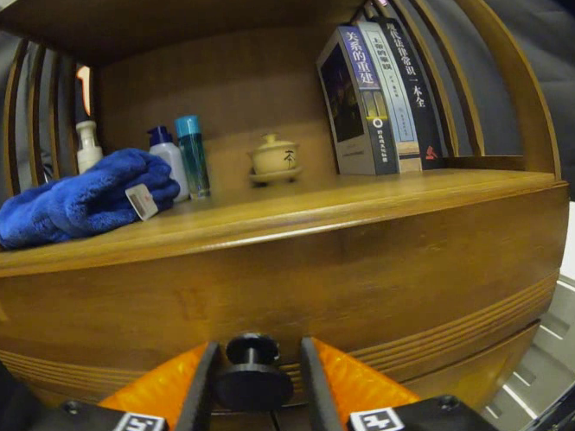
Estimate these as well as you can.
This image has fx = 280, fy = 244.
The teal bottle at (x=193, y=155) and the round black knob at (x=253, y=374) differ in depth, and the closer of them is the round black knob.
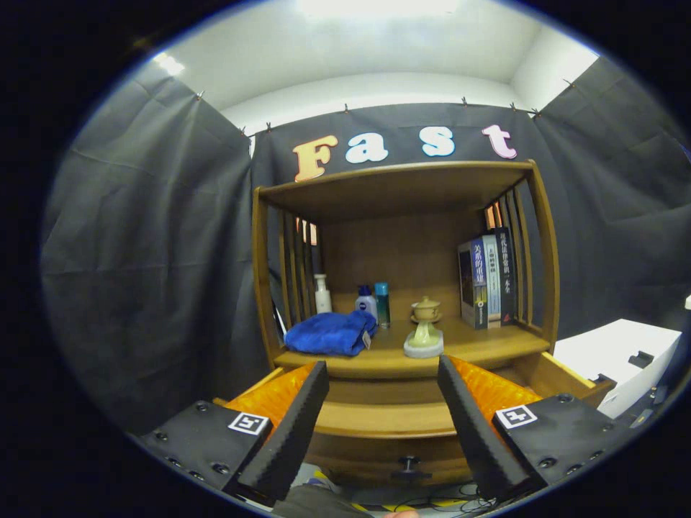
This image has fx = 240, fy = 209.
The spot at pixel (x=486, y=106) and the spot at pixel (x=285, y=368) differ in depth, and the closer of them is the spot at pixel (x=285, y=368).
